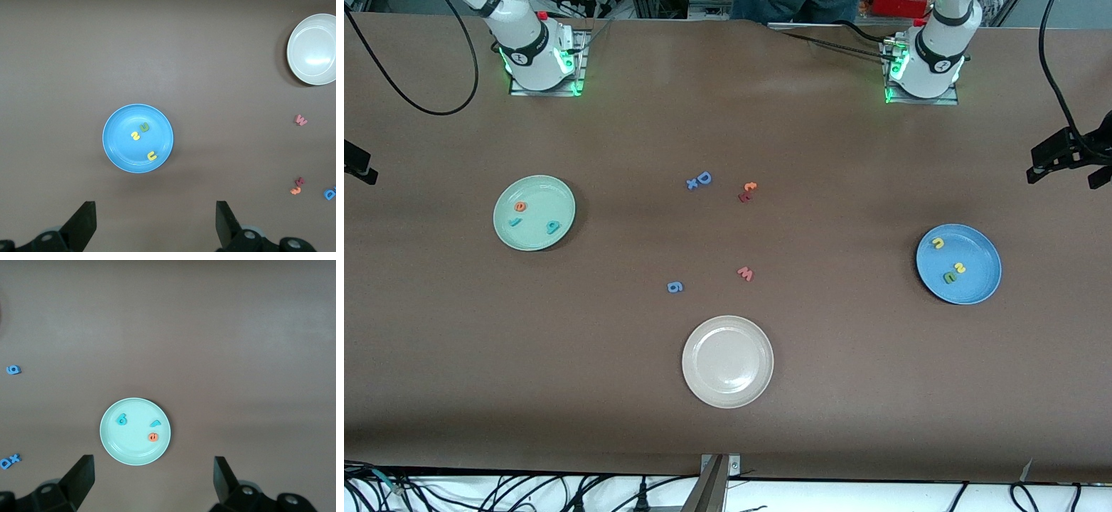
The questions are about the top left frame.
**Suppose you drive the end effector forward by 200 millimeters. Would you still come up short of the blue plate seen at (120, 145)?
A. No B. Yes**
B

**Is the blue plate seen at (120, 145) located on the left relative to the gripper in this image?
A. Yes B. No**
A

